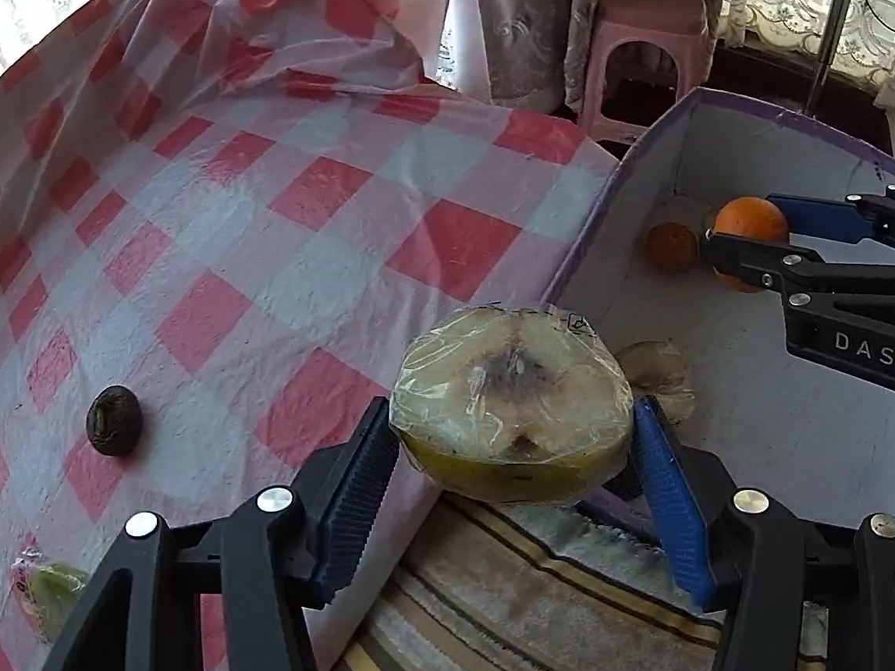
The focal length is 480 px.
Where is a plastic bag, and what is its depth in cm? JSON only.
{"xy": [511, 405], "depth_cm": 11.0}
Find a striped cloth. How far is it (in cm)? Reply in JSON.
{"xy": [528, 644], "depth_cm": 14.2}
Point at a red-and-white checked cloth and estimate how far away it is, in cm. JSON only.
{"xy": [216, 200], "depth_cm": 30.2}
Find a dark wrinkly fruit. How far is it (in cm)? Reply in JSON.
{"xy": [116, 419], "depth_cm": 18.2}
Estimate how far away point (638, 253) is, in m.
0.39
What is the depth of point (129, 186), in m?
0.33
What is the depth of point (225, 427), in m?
0.20
